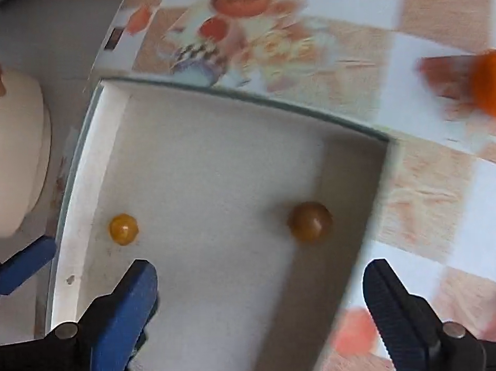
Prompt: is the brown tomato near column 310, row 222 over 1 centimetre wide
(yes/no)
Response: yes

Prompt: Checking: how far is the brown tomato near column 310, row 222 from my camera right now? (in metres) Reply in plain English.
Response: Relative to the camera, the brown tomato near column 310, row 222 sits at a depth of 0.171 metres.

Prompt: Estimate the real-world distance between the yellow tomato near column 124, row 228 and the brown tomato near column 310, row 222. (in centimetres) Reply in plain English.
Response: Between the yellow tomato near column 124, row 228 and the brown tomato near column 310, row 222, the distance is 12.5 centimetres.

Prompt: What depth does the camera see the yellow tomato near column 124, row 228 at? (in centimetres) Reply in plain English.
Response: In this image, the depth of the yellow tomato near column 124, row 228 is roughly 20.6 centimetres.

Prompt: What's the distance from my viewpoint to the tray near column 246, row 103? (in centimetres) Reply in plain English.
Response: The estimated depth of the tray near column 246, row 103 from the camera is 18.0 centimetres.

